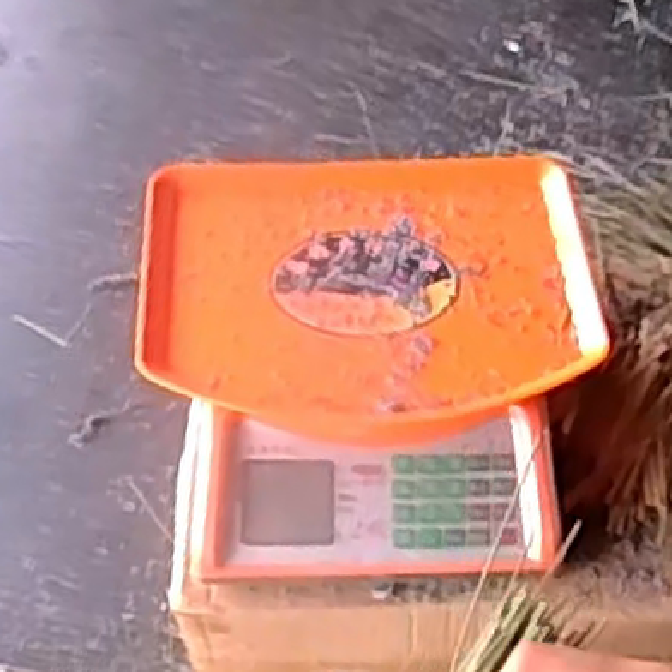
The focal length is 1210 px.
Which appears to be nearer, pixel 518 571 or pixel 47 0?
pixel 518 571

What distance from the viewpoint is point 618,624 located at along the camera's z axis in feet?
2.486

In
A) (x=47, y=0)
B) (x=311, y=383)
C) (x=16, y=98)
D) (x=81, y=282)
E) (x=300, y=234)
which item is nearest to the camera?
(x=311, y=383)

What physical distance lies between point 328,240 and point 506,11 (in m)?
0.724

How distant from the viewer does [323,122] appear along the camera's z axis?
4.276 ft

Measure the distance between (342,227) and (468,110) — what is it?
54.0cm

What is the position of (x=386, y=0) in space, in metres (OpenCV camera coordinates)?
(0.061, -0.402, 1.452)

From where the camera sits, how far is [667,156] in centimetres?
125.3

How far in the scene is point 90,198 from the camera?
1.221 m

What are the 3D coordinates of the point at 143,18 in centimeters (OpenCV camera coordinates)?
(-22.8, -37.6, 144.1)

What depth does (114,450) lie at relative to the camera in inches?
41.36

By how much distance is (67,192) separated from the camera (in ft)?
4.028

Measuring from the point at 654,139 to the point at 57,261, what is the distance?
2.060 feet

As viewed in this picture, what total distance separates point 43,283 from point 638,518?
0.627 m

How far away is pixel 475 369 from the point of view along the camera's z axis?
0.754 m

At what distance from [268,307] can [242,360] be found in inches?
1.77

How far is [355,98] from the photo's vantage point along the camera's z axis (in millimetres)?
1333

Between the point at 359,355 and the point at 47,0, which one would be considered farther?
the point at 47,0

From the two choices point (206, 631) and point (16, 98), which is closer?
point (206, 631)

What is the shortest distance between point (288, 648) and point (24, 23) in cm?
92.3

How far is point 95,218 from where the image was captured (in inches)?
47.41

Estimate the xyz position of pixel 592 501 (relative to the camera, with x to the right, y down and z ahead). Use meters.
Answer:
(0.172, 0.111, 0.804)

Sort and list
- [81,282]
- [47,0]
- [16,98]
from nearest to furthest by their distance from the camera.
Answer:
1. [81,282]
2. [16,98]
3. [47,0]
